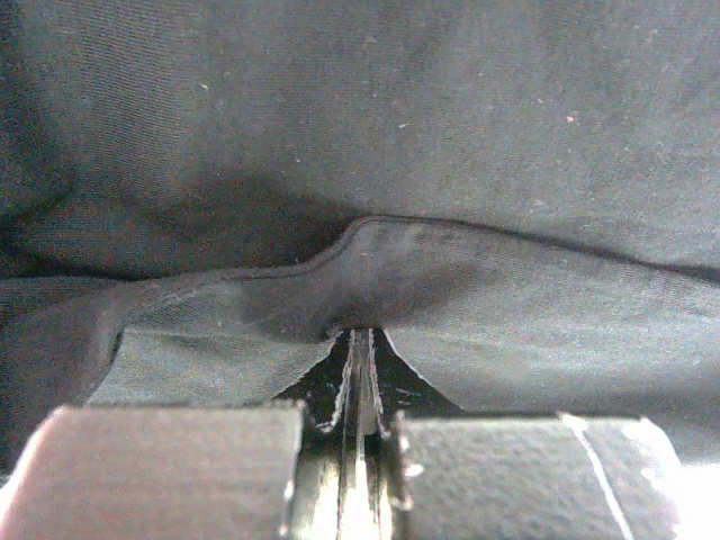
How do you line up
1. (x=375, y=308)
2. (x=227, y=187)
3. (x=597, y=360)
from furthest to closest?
1. (x=597, y=360)
2. (x=375, y=308)
3. (x=227, y=187)

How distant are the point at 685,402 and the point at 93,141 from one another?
0.722ft

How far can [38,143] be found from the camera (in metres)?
0.10

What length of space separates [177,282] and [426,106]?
0.08 m

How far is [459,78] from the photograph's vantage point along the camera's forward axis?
0.310 ft

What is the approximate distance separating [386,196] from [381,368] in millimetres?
43

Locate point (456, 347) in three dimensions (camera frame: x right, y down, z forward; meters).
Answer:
(0.031, 0.026, 0.150)

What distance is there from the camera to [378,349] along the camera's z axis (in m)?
0.12

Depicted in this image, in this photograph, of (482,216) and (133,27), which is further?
(482,216)

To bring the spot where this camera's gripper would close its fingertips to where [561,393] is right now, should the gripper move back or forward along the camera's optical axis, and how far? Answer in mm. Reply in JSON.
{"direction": "forward", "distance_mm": 20}

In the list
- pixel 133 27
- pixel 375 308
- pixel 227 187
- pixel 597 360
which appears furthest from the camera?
pixel 597 360

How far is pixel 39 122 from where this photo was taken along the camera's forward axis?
9.9 cm

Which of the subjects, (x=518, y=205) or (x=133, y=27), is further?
(x=518, y=205)

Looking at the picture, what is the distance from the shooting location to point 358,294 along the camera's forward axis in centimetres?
13.2

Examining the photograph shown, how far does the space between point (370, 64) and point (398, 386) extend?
6.8 cm

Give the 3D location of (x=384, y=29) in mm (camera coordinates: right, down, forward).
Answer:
(4, -49, 88)

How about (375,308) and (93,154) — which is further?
(375,308)

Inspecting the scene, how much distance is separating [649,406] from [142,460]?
0.20 metres

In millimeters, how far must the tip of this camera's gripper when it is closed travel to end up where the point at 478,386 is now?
51

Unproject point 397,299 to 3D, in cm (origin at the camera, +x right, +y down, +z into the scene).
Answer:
(0.9, 0.8, 13.3)

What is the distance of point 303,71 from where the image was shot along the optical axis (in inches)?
3.68

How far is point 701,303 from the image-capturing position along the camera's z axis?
13.4 centimetres

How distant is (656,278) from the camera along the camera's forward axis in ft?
0.42

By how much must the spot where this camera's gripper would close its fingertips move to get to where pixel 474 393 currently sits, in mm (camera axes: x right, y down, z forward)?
(42, 27, 16)

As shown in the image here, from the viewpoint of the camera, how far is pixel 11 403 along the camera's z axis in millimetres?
133

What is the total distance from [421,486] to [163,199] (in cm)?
10.4

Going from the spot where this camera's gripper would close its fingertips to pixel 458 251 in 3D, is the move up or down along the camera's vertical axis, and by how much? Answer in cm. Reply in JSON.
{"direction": "up", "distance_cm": 2.4}
